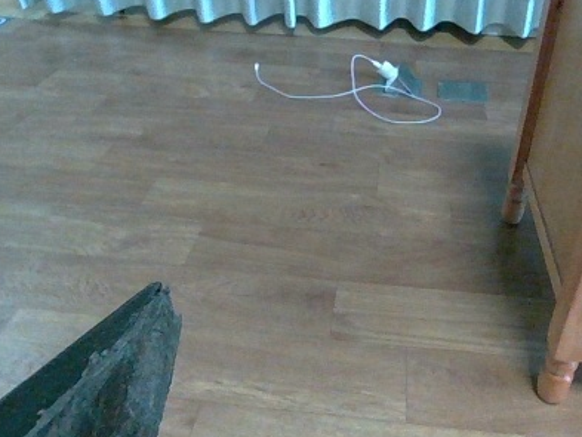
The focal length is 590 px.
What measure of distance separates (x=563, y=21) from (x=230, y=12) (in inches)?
45.41

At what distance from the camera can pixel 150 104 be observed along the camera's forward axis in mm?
1310

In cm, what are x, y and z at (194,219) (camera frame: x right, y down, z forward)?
(-15.6, 0.1, 100.0)

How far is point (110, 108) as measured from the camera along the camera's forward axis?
129.8 cm

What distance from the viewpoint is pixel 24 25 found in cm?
168.8

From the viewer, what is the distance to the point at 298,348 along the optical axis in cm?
77.7

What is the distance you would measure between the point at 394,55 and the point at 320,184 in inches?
25.34

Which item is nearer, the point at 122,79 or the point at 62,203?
the point at 62,203

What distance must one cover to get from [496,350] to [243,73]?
944 millimetres

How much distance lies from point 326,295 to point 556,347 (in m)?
0.332

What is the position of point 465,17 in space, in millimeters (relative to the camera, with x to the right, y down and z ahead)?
(480, -554, 1558)

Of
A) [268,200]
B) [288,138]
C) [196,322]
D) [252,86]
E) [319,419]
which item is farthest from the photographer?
[252,86]

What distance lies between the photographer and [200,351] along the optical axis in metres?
0.781

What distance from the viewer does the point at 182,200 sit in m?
1.039

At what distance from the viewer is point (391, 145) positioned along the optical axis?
116.9 cm

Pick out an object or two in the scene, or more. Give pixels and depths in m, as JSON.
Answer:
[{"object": "floor", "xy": [252, 255], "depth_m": 0.928}]

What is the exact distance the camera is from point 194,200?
1.038 meters

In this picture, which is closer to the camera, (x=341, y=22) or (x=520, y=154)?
(x=520, y=154)
